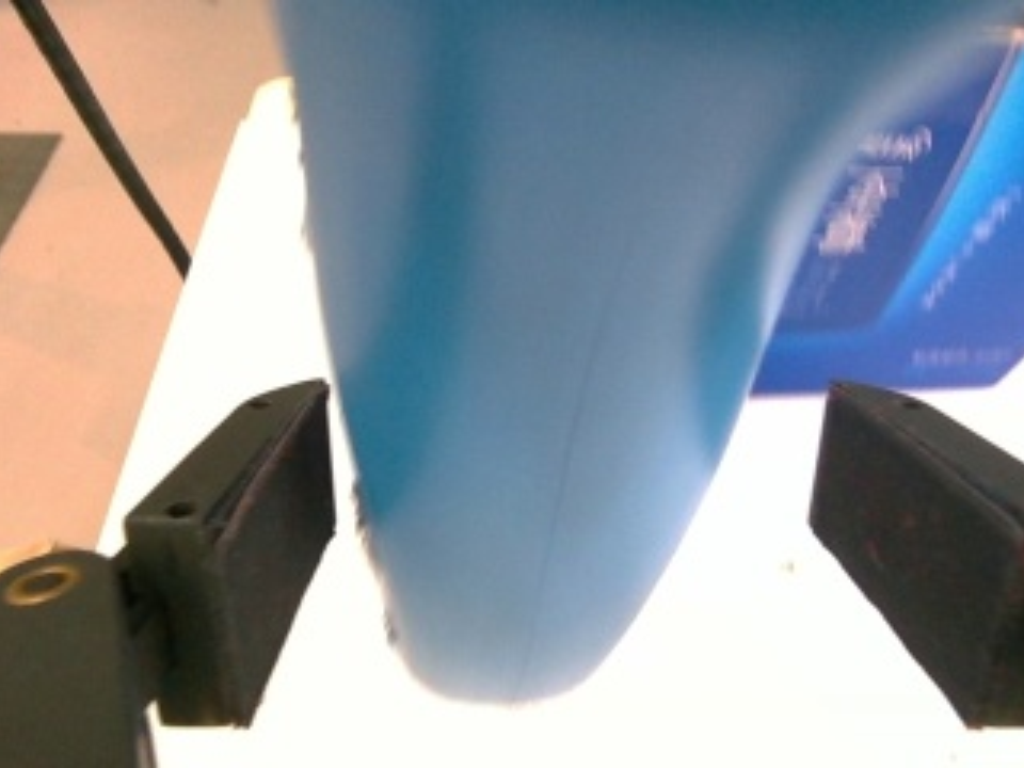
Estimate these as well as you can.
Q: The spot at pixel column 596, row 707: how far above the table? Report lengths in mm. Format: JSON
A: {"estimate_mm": 0}
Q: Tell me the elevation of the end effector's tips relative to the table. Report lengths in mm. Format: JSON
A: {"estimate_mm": 151}
